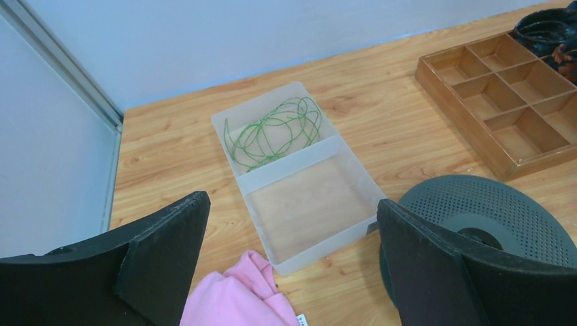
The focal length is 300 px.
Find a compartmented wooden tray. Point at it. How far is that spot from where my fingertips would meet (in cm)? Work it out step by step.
Where the fingertips would meet: at (292, 202), depth ≈ 14.9 cm
Compartmented wooden tray: at (505, 98), depth ≈ 48.9 cm
Ahead = object depth - fingertip depth = 48.9 - 14.9 = 34.0 cm
Right of the fingertips ≈ 35.8 cm
Down from the fingertips ≈ -13.3 cm
Distance = √(ahead² + right² + down²) = √(34.0² + 35.8² + (-13.3)²) = 51.1 cm
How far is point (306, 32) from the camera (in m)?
0.594
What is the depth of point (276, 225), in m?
0.442
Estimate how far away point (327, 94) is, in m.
0.584
